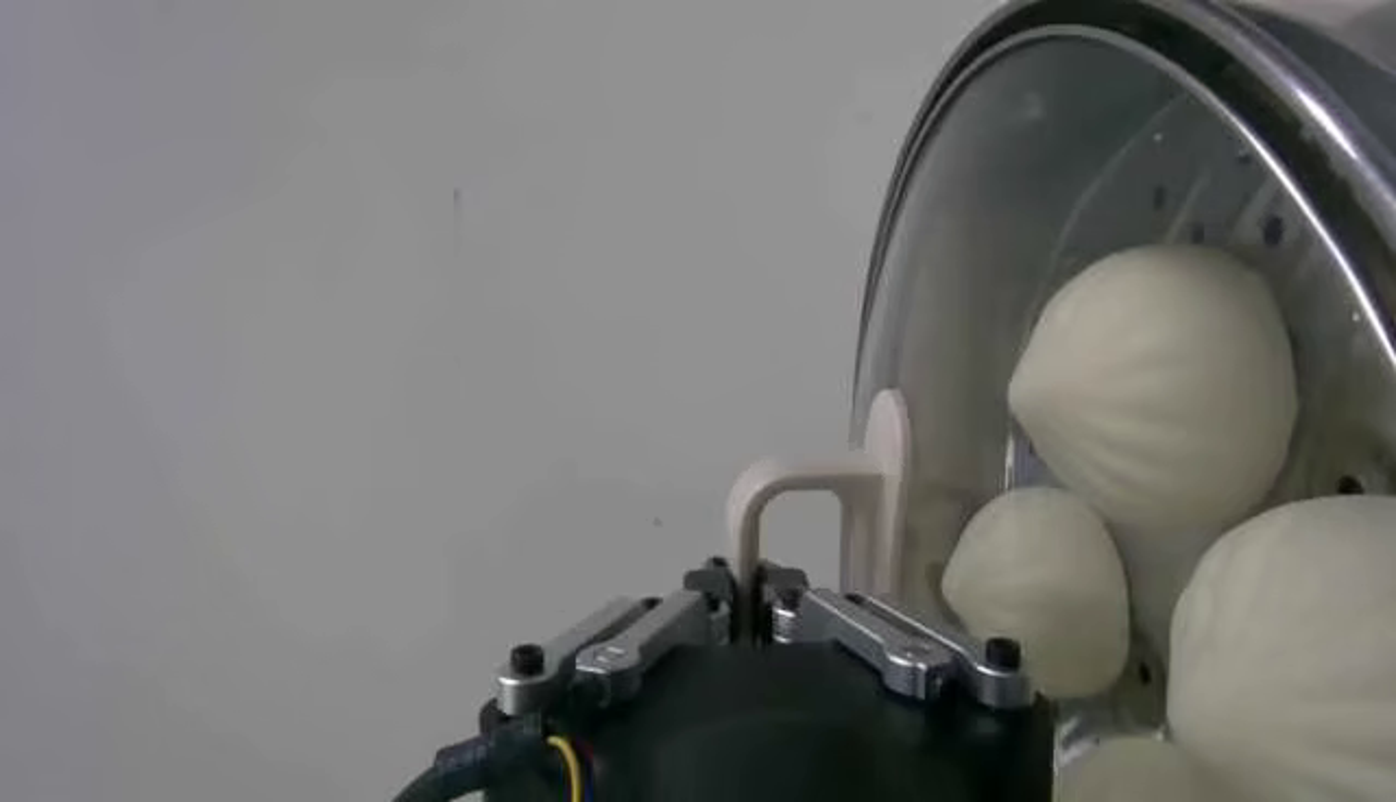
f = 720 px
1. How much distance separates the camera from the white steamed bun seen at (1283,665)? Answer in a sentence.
The depth is 12.5 cm.
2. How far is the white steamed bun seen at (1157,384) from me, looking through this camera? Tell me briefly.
Maybe 17.3 cm.
